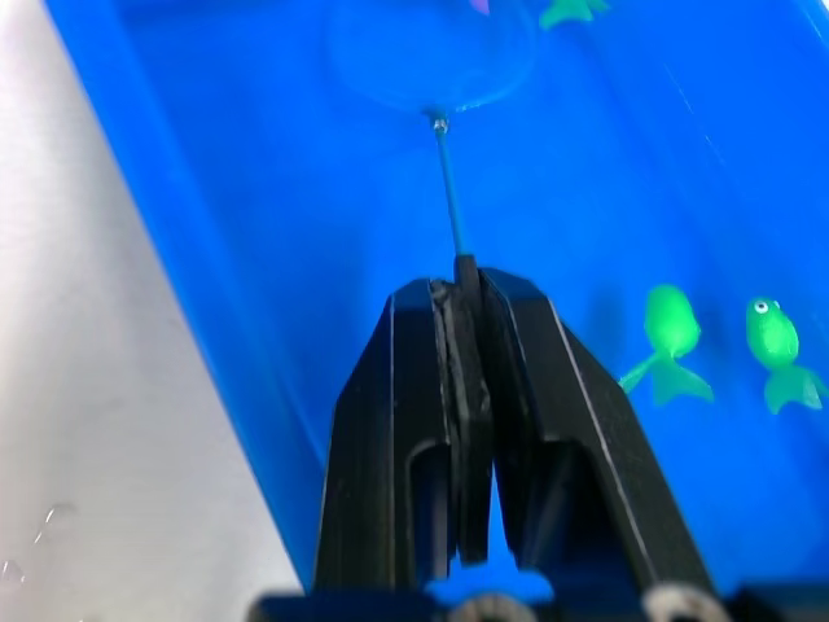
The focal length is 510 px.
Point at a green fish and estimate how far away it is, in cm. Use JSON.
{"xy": [671, 329], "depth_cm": 16.4}
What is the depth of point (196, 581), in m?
0.130
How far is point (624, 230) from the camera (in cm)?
18.5
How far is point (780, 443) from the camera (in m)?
0.169
